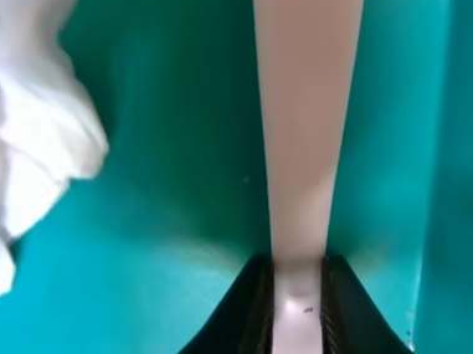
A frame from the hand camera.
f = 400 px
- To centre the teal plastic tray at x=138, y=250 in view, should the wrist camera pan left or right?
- Left
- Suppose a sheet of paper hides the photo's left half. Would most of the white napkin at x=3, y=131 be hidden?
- Yes
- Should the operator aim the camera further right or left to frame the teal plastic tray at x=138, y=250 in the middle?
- Left
